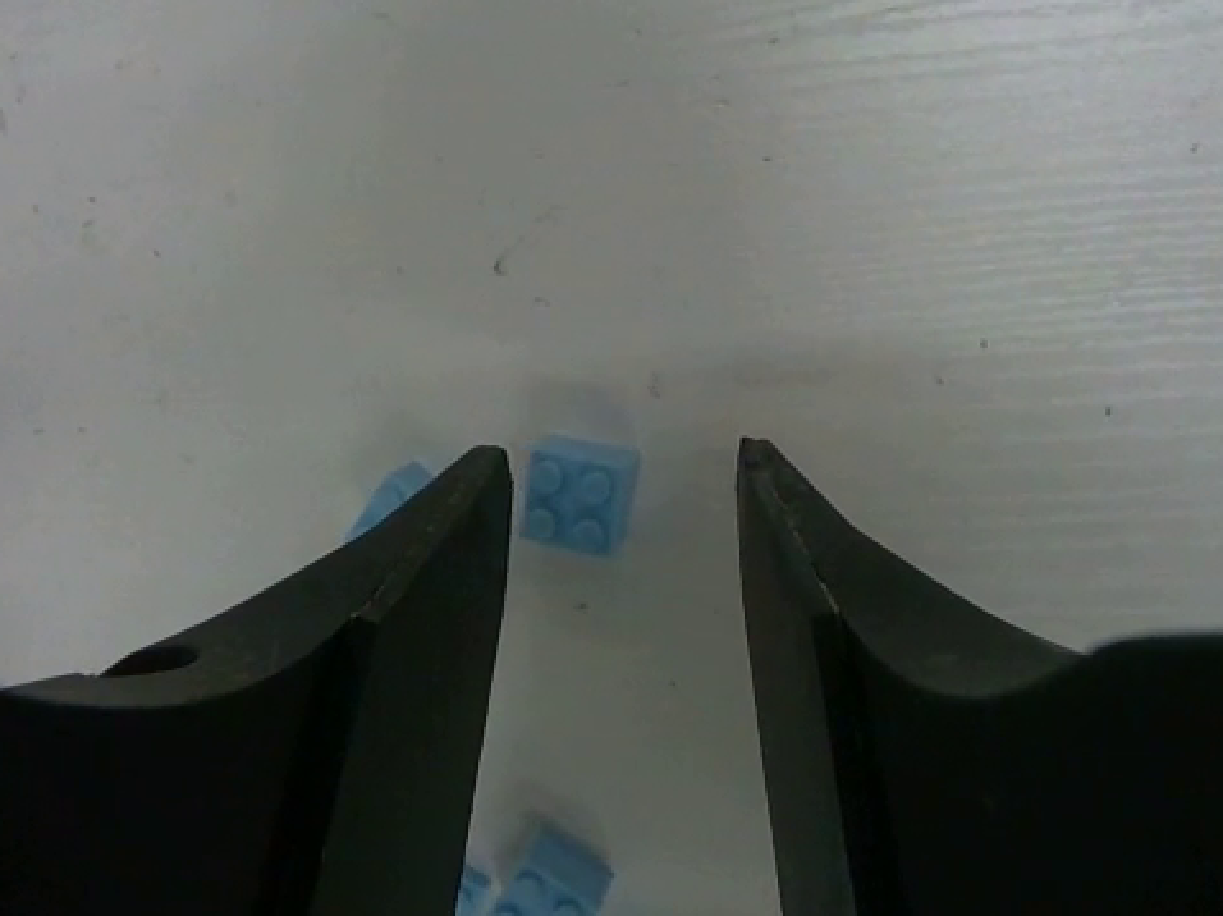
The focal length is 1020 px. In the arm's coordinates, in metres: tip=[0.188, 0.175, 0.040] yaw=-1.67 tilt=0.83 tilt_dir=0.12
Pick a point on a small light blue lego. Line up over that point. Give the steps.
Small light blue lego: at (582, 482)
Spot straight below the gripper: (655, 441)
Offset right in the image: about -0.012 m
Offset up in the image: about -0.006 m
Image right, in the arm's axes = (cos(yaw), sin(yaw)) = (cos(-1.67), sin(-1.67)) = (-0.099, -0.995)
Image up, in the arm's axes = (-sin(yaw), cos(yaw)) = (0.995, -0.099)
Move = offset right * image right + offset up * image up = -0.012 * (-0.099, -0.995) + (-0.006) * (0.995, -0.099) = (-0.005, 0.013) m
Target = tip + move = (0.188, 0.175) + (-0.005, 0.013) = (0.183, 0.188) m
Distance to move = sqrt((-0.005)^2 + 0.013^2) = 0.014 m
Lined up to begin with (within 0.02 m)? 0.014 < 0.02, so yes
